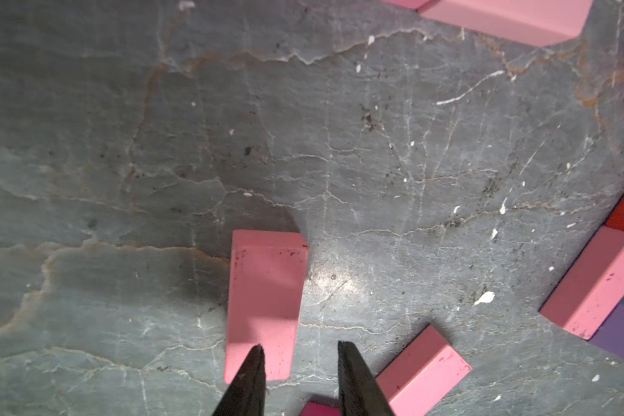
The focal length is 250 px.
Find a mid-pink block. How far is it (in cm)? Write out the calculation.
Location: (268, 272)
Edges: (228, 306), (299, 310)
Span in pixels = √((299 − 228)² + (310 − 306)²) = 71 px
True span ≈ 2.6 cm
Distance from the camera = focal length × true span ÷ span in pixels = 250 × 2.6 ÷ 71 = 9.2 cm
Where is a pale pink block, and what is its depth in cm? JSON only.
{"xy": [427, 369], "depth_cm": 13.2}
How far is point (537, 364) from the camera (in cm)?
18.0
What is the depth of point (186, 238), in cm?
10.1
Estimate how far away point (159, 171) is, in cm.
9.2
